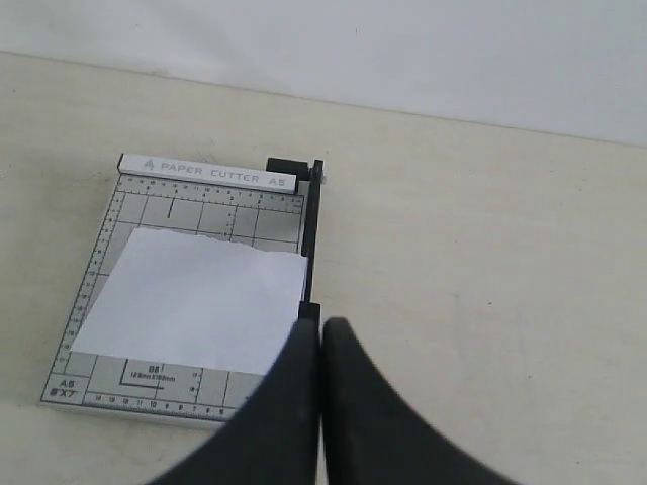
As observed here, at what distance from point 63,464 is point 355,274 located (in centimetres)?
27.9

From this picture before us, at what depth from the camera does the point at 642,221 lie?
0.526 m

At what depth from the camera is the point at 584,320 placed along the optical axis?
18.42 inches

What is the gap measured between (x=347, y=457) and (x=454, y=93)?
20.64 inches

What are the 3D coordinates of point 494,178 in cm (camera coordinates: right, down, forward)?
(19.0, -3.9, 54.0)

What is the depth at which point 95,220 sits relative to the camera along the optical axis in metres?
0.481

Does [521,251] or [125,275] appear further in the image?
[521,251]

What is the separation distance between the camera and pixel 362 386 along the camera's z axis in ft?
0.282

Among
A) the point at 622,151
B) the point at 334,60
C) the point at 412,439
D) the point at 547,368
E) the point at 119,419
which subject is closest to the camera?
the point at 412,439

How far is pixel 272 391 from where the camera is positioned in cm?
8.5

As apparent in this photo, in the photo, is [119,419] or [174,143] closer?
[119,419]

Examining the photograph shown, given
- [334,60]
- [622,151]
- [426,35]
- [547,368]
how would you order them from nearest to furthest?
[547,368]
[426,35]
[334,60]
[622,151]

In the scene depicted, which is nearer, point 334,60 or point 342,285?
point 342,285

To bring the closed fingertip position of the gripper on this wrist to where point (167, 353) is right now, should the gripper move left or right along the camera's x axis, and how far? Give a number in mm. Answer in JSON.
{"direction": "left", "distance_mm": 117}

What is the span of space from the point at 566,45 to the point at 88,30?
482mm

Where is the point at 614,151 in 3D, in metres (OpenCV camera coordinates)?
(0.335, -0.072, 0.571)

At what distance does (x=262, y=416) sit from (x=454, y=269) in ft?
1.413

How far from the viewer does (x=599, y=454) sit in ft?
1.351

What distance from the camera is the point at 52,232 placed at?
47.2cm

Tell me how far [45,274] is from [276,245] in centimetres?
20.8

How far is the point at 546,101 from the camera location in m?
0.536

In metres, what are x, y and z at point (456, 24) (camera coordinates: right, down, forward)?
(0.128, -0.176, 0.467)

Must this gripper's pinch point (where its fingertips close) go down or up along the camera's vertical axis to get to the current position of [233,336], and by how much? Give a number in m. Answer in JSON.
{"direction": "down", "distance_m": 0.064}

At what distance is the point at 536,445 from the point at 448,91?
0.349 meters

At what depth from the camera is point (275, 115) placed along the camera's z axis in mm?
562

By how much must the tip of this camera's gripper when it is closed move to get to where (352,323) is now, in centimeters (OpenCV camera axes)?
(3.1, 6.4, 32.9)

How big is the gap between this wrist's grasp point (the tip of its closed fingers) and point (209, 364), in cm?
29.2
